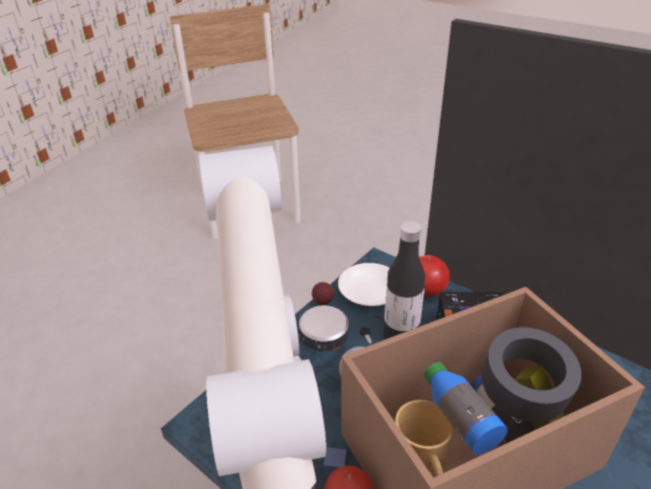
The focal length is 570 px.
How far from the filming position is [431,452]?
710 mm

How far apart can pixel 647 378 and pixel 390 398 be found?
41.9 centimetres

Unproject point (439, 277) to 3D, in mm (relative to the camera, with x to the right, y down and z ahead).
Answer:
(203, 58, 1030)

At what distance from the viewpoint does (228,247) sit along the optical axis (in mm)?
660

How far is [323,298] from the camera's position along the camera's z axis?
1.036 m

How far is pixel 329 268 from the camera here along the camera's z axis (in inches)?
91.12

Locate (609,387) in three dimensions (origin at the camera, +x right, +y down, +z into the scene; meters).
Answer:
(0.357, 0.180, 0.739)

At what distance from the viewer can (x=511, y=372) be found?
3.016ft

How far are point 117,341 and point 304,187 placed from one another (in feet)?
3.982

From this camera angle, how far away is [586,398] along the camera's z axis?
0.782 m

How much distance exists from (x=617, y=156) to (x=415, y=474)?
736mm

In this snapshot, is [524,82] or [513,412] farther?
[524,82]

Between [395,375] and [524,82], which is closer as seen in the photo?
[395,375]

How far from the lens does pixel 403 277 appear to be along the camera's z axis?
2.920 feet

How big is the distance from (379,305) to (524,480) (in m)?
0.399

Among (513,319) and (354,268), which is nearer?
(513,319)

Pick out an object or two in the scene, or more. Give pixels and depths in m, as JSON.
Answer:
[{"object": "bottle", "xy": [465, 409], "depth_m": 0.696}, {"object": "bowl", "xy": [364, 284], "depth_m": 1.100}, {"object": "block", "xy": [333, 460], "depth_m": 0.778}, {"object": "ball", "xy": [323, 293], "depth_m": 1.035}]

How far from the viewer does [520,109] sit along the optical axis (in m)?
1.129
